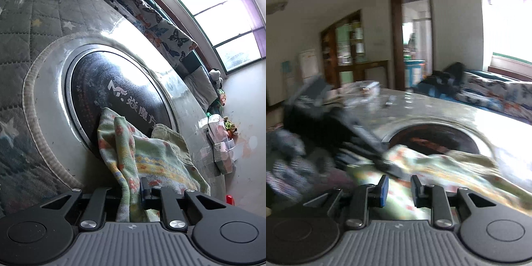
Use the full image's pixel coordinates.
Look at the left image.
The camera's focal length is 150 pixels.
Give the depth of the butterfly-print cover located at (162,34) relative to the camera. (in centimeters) About 149.2 cm
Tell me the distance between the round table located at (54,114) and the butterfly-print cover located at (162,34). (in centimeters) About 181.6 cm
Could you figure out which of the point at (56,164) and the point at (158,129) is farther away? The point at (158,129)
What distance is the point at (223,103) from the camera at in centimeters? About 220.5 cm
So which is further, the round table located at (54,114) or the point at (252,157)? The point at (252,157)
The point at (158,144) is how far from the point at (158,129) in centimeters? About 5.2 cm
